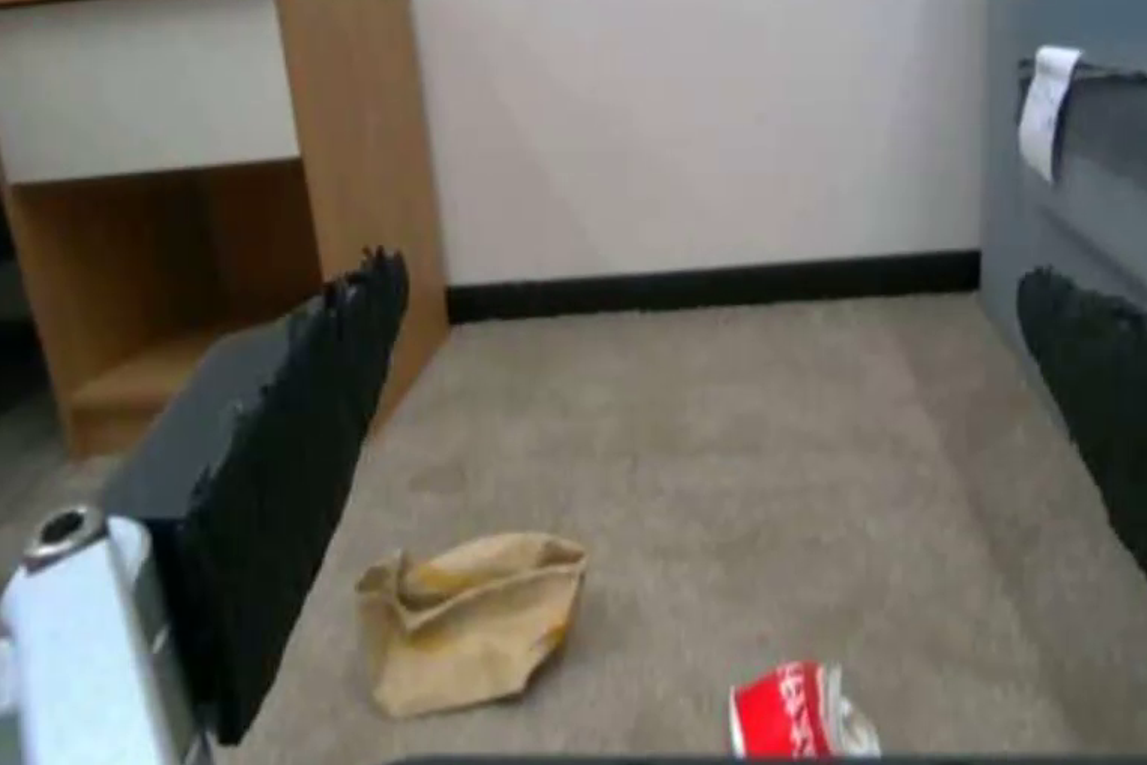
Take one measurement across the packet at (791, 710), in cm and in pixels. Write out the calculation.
Physical size ≈ 8.9 cm
Endpoints: (729, 713), (859, 708)
Apparent size = √((859 - 729)² + (713 - 708)²) = 130 px
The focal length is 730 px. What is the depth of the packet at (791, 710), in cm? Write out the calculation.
Depth = focal length · physical size / apparent size = 730 · 8.9 / 130 = 50.0 cm
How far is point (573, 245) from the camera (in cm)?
116.0
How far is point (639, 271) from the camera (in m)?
1.160
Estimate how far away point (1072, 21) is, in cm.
82.9
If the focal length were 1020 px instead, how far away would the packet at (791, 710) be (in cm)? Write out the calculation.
Depth = focal length · physical size / apparent size = 1020 · 8.9 / 130 = 69.8 cm
